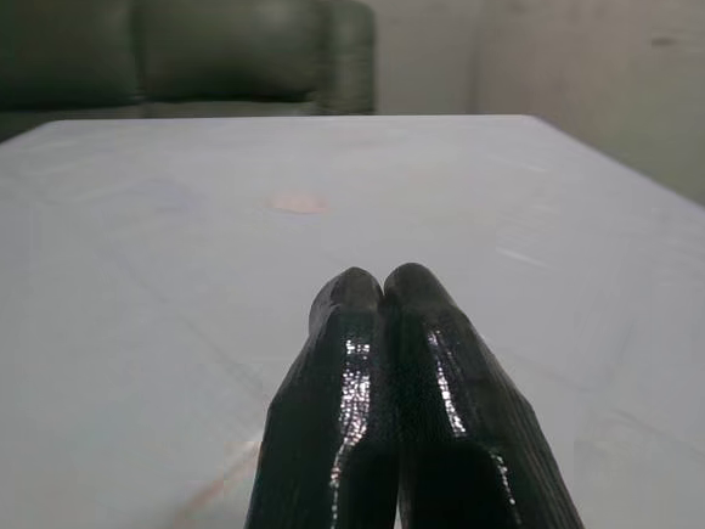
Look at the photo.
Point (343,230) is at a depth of 393 millimeters.
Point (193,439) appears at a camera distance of 196 millimeters.
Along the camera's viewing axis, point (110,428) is 201 millimeters out.
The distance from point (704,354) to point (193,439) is 250 millimeters.
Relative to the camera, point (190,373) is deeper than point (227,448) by 41 millimeters.
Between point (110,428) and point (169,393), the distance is 28 millimeters.
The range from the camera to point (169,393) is 220 millimeters.
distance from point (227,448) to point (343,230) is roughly 228 millimeters
